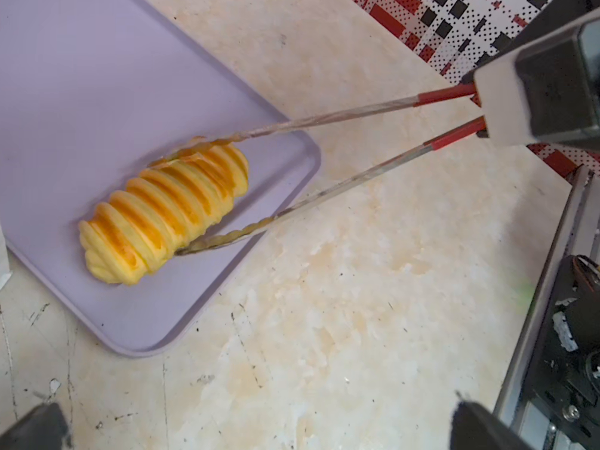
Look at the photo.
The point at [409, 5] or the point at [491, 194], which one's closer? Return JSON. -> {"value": "point at [491, 194]"}
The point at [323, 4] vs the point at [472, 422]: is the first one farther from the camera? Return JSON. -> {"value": true}
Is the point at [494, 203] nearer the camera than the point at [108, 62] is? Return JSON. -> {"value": false}
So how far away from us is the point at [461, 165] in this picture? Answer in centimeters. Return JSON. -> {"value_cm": 52.2}
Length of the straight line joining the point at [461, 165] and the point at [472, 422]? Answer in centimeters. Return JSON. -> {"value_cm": 46.9}
